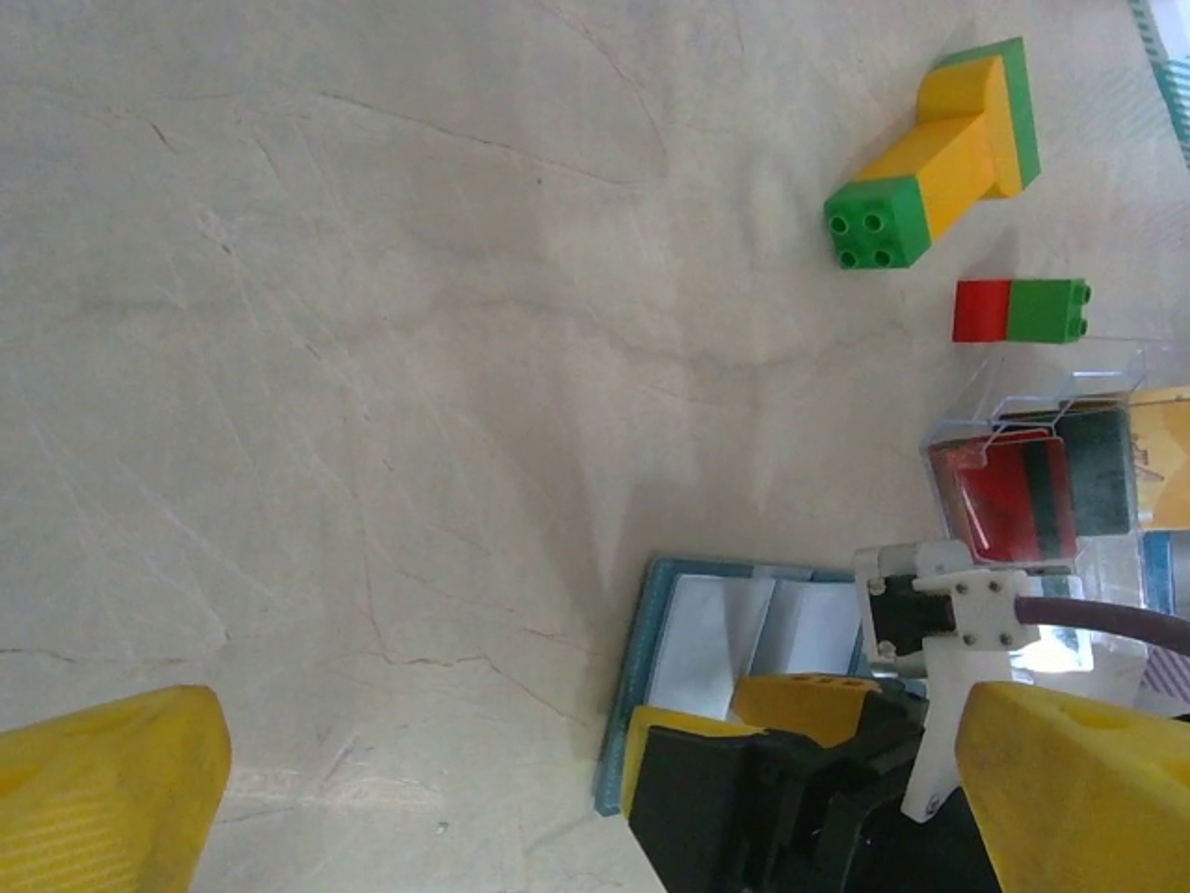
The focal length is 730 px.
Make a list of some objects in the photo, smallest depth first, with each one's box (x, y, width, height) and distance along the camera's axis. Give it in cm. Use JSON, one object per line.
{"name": "blue tray", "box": [593, 556, 260, 261], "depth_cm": 28.1}
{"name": "dark green block", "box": [824, 177, 108, 93], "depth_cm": 29.4}
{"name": "green and yellow block", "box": [824, 37, 215, 233], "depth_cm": 30.7}
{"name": "dark green block", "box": [935, 37, 106, 149], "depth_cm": 31.5}
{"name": "dark green block", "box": [1006, 279, 85, 65], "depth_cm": 35.9}
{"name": "red and green block", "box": [952, 279, 139, 65], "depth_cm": 36.1}
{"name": "clear plastic container", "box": [922, 339, 268, 271], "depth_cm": 36.4}
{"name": "red block", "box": [952, 279, 60, 63], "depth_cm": 37.6}

